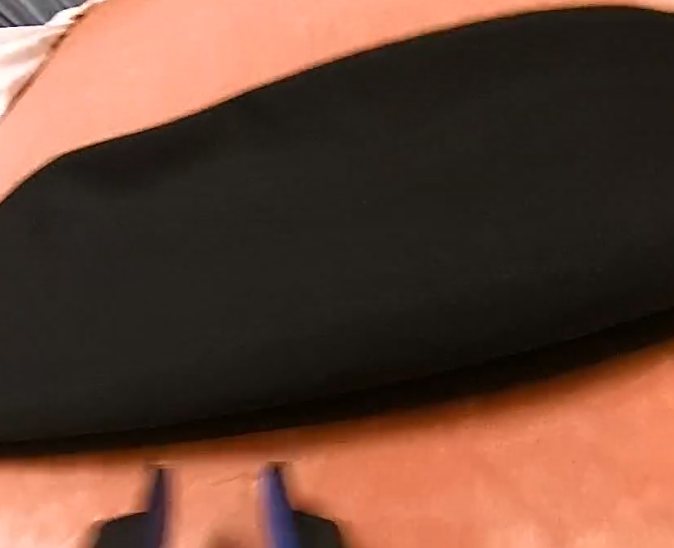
Which is farther away in this picture, the spot at x=395, y=483 or the spot at x=493, y=161? -> the spot at x=493, y=161
Would you say the spot at x=135, y=398 or the spot at x=542, y=424 is farther from the camera? -> the spot at x=135, y=398
Work out which of the spot at x=139, y=544 and the spot at x=579, y=407 is closer to the camera. -> the spot at x=139, y=544
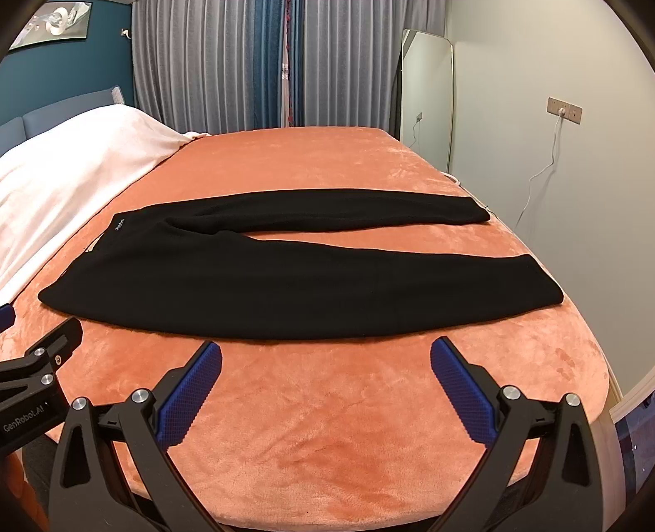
Which is farther away in this picture, the spot at x=183, y=227 or the spot at x=273, y=76? -> the spot at x=273, y=76
Would you say the spot at x=195, y=158 or the spot at x=352, y=60 is farther from the camera? -> the spot at x=352, y=60
Work out which of the spot at x=353, y=136 and the spot at x=328, y=83 is closer to the camera. -> the spot at x=353, y=136
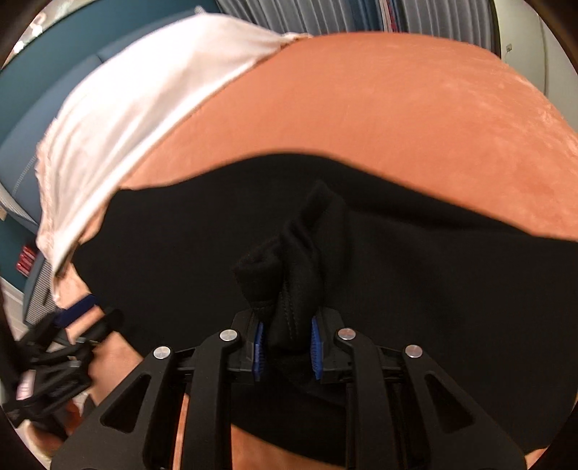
Which is farther away in this picture, the spot at x=303, y=45 or the spot at x=290, y=146? -> the spot at x=303, y=45
Would you say the spot at x=166, y=160 or the spot at x=298, y=43 is farther from the camera? -> the spot at x=298, y=43
Work out which of the spot at x=203, y=375 and the spot at x=145, y=238 is closer to the camera. -> the spot at x=203, y=375
